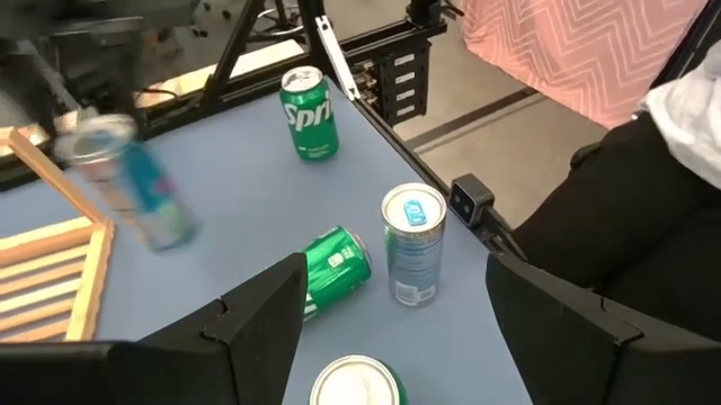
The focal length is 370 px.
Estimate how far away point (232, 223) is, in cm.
49.2
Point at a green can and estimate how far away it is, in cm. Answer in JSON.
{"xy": [306, 90], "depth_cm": 45.5}
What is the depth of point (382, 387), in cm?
22.6
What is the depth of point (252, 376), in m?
0.068
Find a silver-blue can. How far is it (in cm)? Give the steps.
Pixel: (414, 203)
Endpoints: (386, 245), (442, 245)
Apparent span = 442 − 386 = 56 px
Actual span ≈ 4.8 cm
Distance = focal length × actual span / apparent span = 370 × 4.8 / 56 = 31.7 cm
